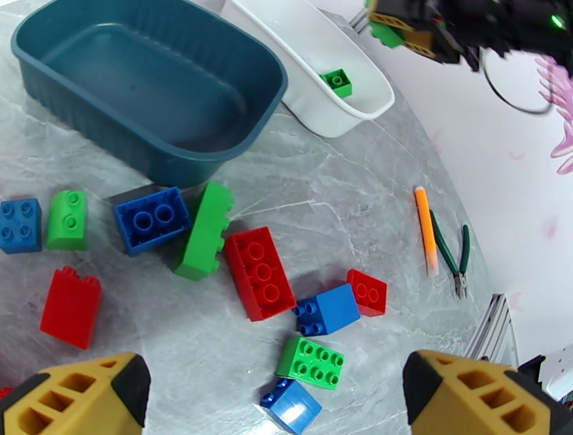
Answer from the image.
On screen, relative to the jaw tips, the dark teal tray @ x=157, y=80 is higher.
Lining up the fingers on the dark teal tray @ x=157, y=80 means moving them 115 millimetres left and 93 millimetres up.
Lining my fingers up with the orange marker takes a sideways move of 203 millimetres right.
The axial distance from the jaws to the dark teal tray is 224 millimetres.
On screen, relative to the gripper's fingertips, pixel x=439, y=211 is higher.
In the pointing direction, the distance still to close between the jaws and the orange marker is 248 millimetres.
